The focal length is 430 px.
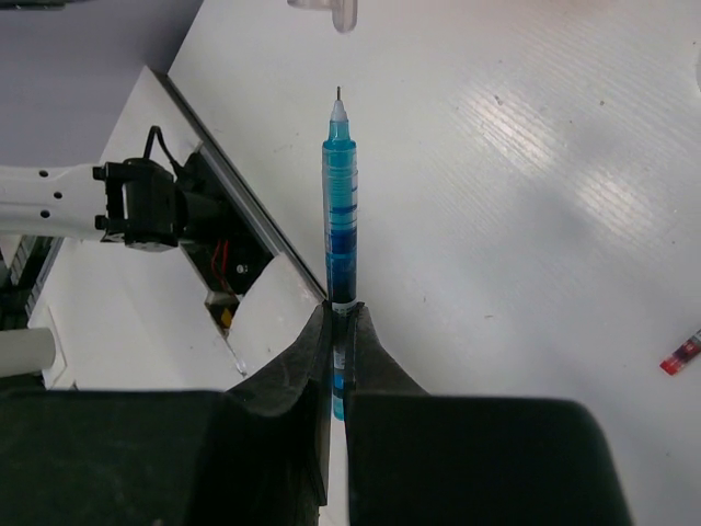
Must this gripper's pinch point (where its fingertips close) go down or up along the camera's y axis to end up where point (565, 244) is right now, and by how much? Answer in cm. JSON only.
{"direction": "up", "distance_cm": 3.0}

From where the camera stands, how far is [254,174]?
0.511 metres

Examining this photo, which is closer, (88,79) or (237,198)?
(237,198)

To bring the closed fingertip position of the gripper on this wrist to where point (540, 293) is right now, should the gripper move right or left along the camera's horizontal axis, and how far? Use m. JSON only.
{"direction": "right", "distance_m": 0.144}

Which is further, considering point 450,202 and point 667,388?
point 450,202

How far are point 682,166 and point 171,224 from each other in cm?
43.5

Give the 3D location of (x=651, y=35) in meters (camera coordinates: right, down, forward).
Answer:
(0.200, -0.154, 0.292)

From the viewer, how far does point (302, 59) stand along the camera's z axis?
1.550 feet

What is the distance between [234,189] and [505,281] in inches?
13.12

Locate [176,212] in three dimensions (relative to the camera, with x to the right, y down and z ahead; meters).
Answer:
(-0.195, -0.051, 0.455)

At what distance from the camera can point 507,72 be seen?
346 millimetres

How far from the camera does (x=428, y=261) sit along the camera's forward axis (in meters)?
0.382

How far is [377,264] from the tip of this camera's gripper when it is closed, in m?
0.263

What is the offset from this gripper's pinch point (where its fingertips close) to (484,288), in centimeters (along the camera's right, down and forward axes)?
(10.8, 0.5, 20.4)

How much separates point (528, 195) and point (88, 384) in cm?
75.8

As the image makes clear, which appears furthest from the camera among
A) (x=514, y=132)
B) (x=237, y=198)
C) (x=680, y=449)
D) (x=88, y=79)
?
(x=88, y=79)

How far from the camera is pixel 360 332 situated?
0.113 meters

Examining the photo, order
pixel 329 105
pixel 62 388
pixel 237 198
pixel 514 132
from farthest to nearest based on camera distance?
pixel 62 388 > pixel 237 198 > pixel 329 105 > pixel 514 132

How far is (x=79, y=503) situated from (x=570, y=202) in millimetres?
344

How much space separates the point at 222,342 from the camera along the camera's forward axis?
0.534 meters

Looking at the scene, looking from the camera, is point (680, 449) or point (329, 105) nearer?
point (680, 449)

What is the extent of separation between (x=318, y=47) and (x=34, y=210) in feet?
1.031

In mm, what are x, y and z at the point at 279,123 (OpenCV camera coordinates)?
(-91, -156, 489)

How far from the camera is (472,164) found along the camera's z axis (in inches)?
14.23

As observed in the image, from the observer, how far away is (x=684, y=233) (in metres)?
0.279

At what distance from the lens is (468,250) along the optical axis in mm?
361

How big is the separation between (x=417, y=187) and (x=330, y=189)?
0.285 meters
